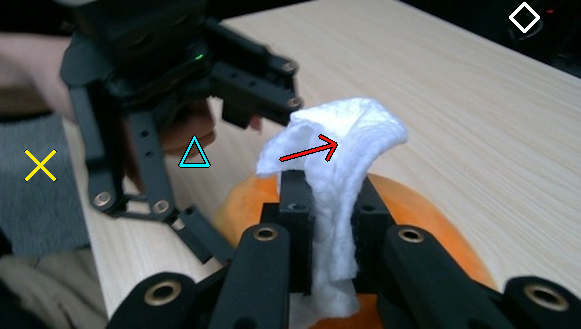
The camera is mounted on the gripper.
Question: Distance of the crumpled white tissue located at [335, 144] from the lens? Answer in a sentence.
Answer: The camera sees the crumpled white tissue located at [335, 144] at a depth of 3 inches.

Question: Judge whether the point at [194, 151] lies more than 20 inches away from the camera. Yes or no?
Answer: No

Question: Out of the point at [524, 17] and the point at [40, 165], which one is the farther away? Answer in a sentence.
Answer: Of the pair the point at [524, 17] and the point at [40, 165], the one farther out is the point at [524, 17].

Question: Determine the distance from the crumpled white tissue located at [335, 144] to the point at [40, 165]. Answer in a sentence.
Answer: The Euclidean distance from the crumpled white tissue located at [335, 144] to the point at [40, 165] measures 54 inches.

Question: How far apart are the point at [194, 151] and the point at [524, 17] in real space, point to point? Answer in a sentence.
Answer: In the real scene, the point at [194, 151] and the point at [524, 17] are separated by 68 inches, point to point.

